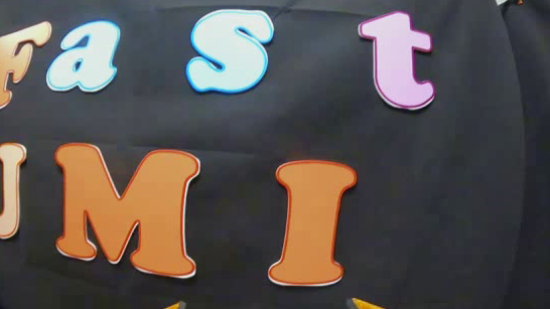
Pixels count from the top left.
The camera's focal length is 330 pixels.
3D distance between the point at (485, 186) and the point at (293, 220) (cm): 49
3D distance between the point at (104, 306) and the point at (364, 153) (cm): 76
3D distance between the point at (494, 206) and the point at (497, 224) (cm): 5
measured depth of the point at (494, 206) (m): 0.67
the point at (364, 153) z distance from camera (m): 0.69
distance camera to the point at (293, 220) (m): 0.68
